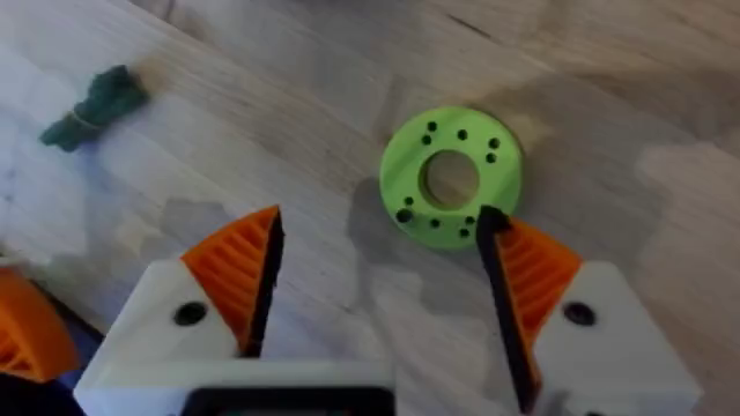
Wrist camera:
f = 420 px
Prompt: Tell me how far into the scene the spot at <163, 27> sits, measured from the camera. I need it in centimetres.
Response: 32.3 centimetres

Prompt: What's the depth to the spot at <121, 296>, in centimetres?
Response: 38.3 centimetres

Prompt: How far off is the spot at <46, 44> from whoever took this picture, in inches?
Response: 14.2 inches

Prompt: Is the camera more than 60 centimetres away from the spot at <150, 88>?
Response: Nope

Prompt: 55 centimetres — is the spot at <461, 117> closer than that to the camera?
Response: Yep

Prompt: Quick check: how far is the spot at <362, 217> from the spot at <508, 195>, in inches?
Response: 4.0 inches

